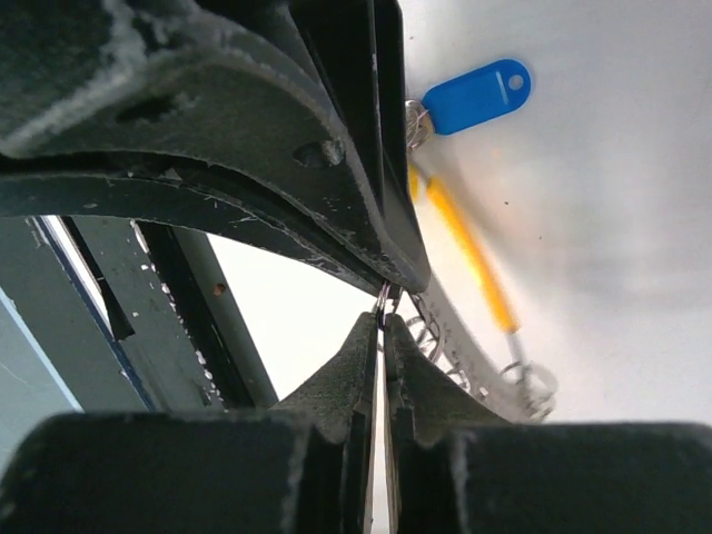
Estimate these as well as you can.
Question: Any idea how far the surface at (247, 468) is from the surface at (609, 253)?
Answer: 231mm

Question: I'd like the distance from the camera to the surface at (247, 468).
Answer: 32mm

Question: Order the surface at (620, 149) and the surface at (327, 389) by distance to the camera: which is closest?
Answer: The surface at (327, 389)

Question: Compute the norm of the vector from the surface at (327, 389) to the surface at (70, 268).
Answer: 279mm

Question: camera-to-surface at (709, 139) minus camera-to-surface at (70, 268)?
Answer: -116mm

